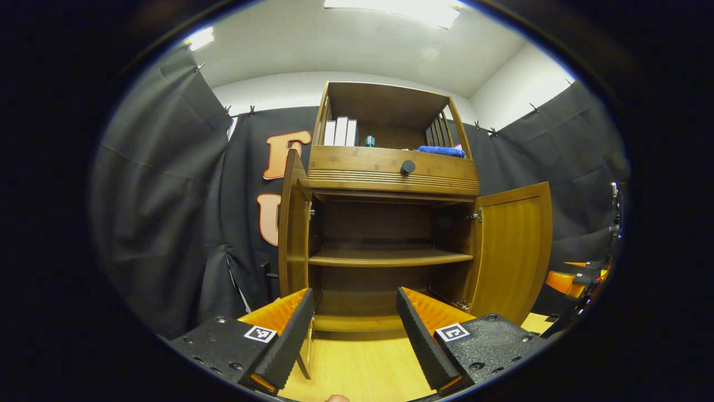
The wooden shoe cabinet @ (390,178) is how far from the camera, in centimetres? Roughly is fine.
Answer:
51 cm.
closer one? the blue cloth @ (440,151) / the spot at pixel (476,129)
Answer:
The blue cloth @ (440,151).
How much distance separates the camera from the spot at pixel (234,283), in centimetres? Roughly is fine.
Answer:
78 cm.
